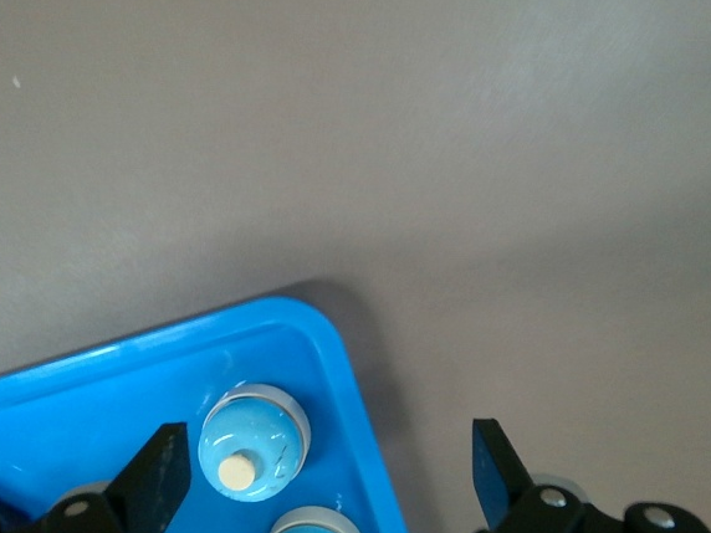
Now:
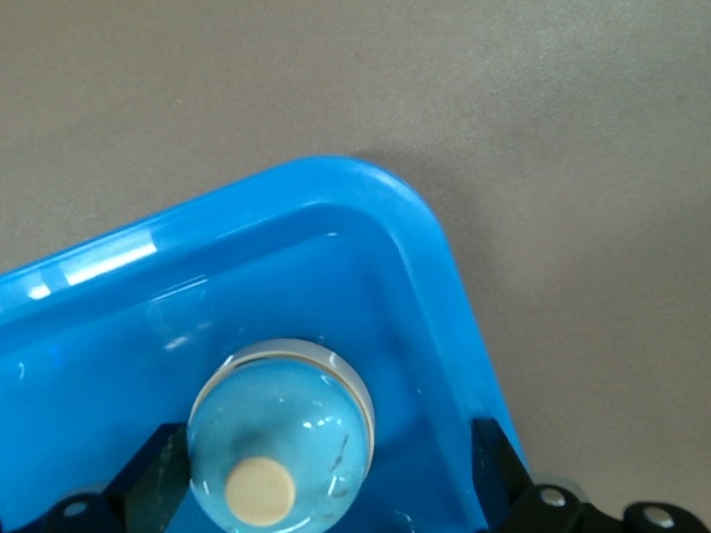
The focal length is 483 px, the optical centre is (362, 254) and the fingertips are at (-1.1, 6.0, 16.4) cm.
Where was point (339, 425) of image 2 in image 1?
[283, 438]
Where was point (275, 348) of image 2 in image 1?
[253, 391]
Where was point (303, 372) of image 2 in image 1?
[267, 407]
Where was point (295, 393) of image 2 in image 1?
[260, 419]
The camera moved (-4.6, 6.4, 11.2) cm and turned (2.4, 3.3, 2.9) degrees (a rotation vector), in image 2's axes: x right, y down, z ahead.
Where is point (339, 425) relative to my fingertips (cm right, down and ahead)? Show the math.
In image 1: (283, 438)
Lens distortion: small
With the camera's turn undone = (283, 438) rotated by (-2.4, -3.3, -2.9) degrees = (263, 468)
Disparity in x = 263 - 339 = -76 px
Pixels from centre = 263 - 362 = -99 px
Depth = (focal length * move right - pixels from centre * move ahead) / disparity = (483 * (-4.6) - (-99) * 11.2) / (-76) = (-2221.8 - (-1108.8)) / (-76) = -1113 / (-76) = 14.6 cm
Right of the camera = (x - centre x) * depth / focal length = (339 - 362) * 14.6 / 483 = -0.7 cm
Down from the camera = (y - centre y) * depth / focal length = (425 - 254) * 14.6 / 483 = 5.2 cm
From the fingertips = (right, down, depth) - fingertips = (-0.7, 5.2, 14.6) - (-1.1, 6.0, 16.4) = (0.4, -0.8, -1.8) cm
Between the fingers? yes
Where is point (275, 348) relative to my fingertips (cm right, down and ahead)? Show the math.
In image 1: (253, 391)
Lens distortion: small
With the camera's turn undone = (253, 391) rotated by (-2.4, -3.3, -2.9) degrees = (230, 422)
Disparity in y = 422 - 348 = 74 px
Pixels from centre = 422 - 254 = 168 px
Depth = (focal length * move down - pixels from centre * move ahead) / disparity = (483 * 6.4 - 168 * 11.2) / 74 = (3091.2 - 1881.6) / 74 = 1209.6 / 74 = 16.3 cm
Right of the camera = (x - centre x) * depth / focal length = (275 - 362) * 16.3 / 483 = -2.9 cm
Down from the camera = (y - centre y) * depth / focal length = (348 - 254) * 16.3 / 483 = 3.2 cm
From the fingertips = (right, down, depth) - fingertips = (-2.9, 3.2, 16.3) - (-1.1, 6.0, 16.4) = (-1.8, -2.8, -0.1) cm
Between the fingers? no
